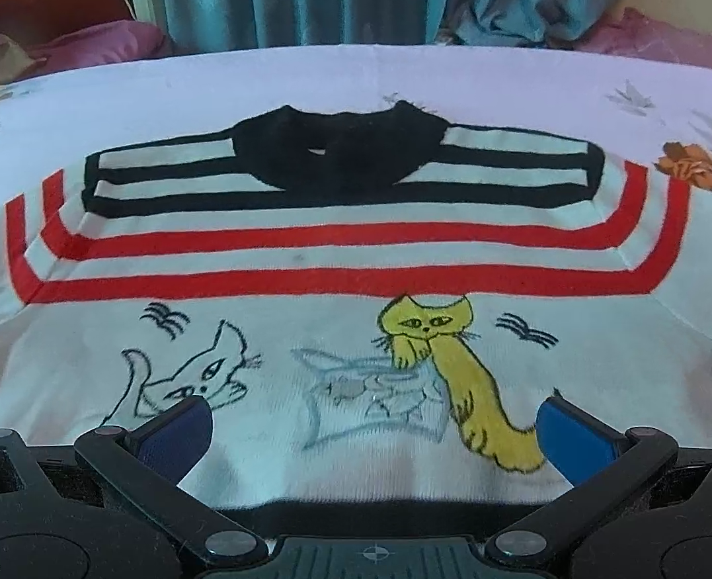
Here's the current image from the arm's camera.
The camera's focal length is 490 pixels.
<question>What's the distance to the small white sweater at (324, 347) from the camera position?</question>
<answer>It's roughly 9.4 inches from the lens.</answer>
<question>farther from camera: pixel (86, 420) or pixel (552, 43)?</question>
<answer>I'd go with pixel (552, 43).</answer>
